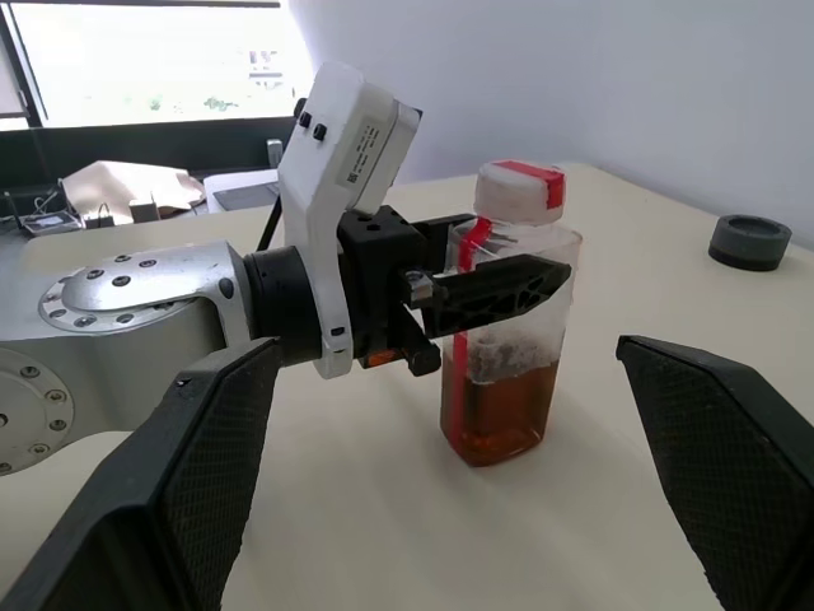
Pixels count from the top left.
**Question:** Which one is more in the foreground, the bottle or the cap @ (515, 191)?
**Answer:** The cap

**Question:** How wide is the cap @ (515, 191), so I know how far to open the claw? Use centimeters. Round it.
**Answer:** 4 centimetres

